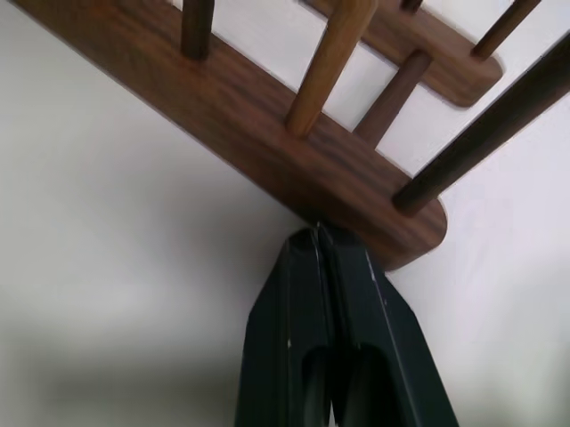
(1) How far is the point at 192,330 to the point at 431,241? Give it in centimetres.
Solution: 6.5 centimeters
(2) How far does the point at 192,330 lie from the point of view of this shot? Give it in centimetres.
Solution: 8.7 centimeters
(3) Is the point at 268,279 less than 5 centimeters away from where the picture was taken?
Solution: No
(4) camera to the point at 468,144 distance pls
Give it in centimetres.
Solution: 7.0 centimeters
(5) How far from the camera would you say the point at 431,241 is? Give it in centimetres.
Solution: 9.2 centimeters
(6) The point at 181,159 and the point at 77,76: distance? Give it in centimetres.
Solution: 4.3 centimeters
